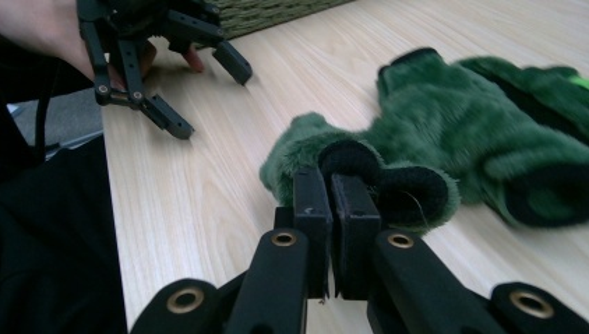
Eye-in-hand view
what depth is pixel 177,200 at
22.3 centimetres, roughly.
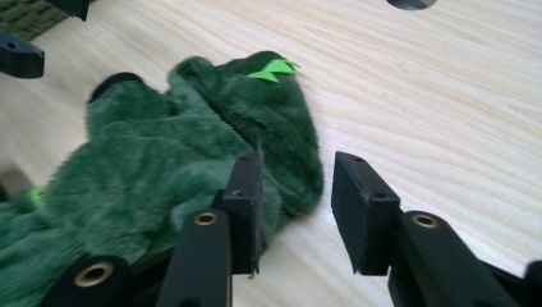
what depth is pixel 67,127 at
23.4 centimetres, roughly.
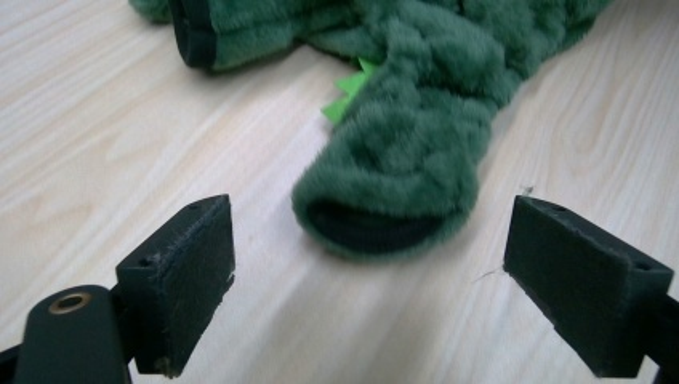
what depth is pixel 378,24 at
16.9 centimetres, roughly.
